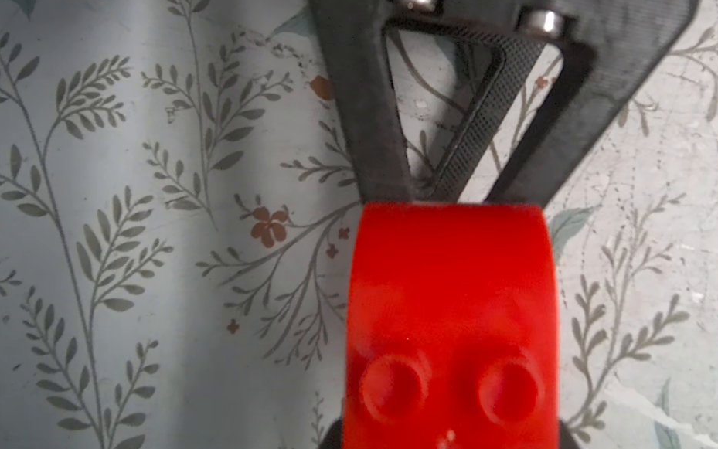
Based on this photo, what's the distance between the spot at (151, 263) and the spot at (482, 439)?
A: 21 cm
B: 10 cm
C: 15 cm
C
How far away does the spot at (151, 263) sit from the point where this was shot?
A: 19 cm
B: 29 cm
A
Is the spot at (482, 439) or is the spot at (283, 384) the farther one from the camera?
A: the spot at (283, 384)
B: the spot at (482, 439)
A
Could you work out the distance between the spot at (326, 294) and the spot at (283, 384)?
A: 6 cm
B: 3 cm
B
What's the 3D distance the spot at (301, 229) to the spot at (223, 173)?
A: 7 cm
B: 2 cm
C: 14 cm
D: 3 cm
D
Give the depth of the spot at (326, 294) relative to the camera.
A: 18 cm
B: 35 cm
A
